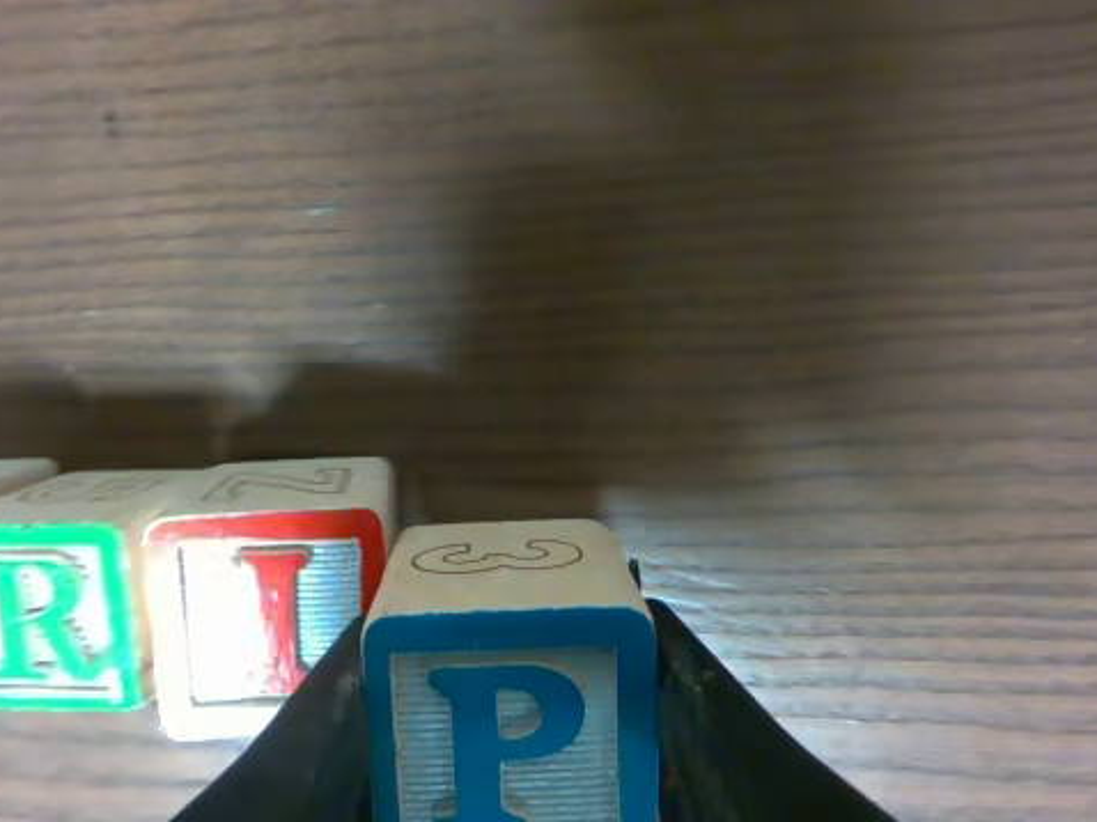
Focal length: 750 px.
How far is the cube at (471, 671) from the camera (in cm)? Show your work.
True size ≈ 3.0 cm
Edges: (366, 671), (655, 671)
Apparent size = 655 − 366 = 289 px
Distance from the camera = focal length × true size / apparent size = 750 × 3.0 / 289 = 7.8 cm
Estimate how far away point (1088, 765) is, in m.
0.119
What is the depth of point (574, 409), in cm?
12.0
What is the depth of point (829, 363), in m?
0.115
